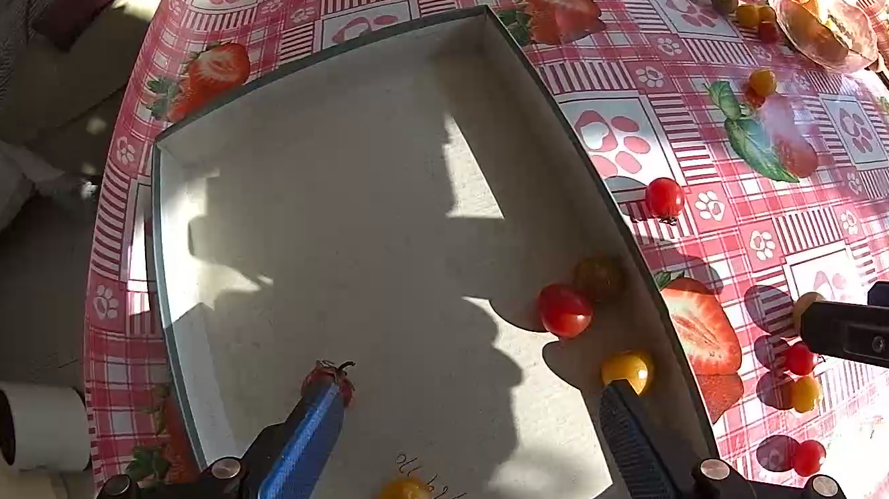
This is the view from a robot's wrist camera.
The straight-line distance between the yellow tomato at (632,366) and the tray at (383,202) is 14.2 cm.
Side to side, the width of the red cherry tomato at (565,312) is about 2.5 cm.
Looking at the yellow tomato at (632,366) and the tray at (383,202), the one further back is the tray.
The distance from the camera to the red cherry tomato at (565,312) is 17.3 cm.
